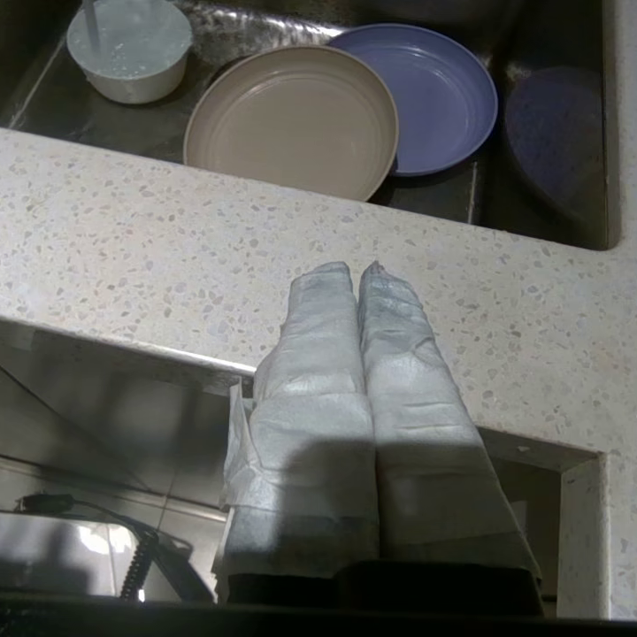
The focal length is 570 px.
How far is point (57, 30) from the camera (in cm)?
58.0
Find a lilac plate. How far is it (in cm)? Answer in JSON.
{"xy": [446, 97], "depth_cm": 55.5}
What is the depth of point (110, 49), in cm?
54.7
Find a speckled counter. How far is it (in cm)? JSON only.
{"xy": [81, 240], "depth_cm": 25.5}
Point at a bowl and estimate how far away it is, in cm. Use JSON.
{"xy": [131, 48], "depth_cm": 54.9}
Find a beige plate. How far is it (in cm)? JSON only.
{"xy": [290, 120], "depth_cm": 51.9}
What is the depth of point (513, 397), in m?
0.234
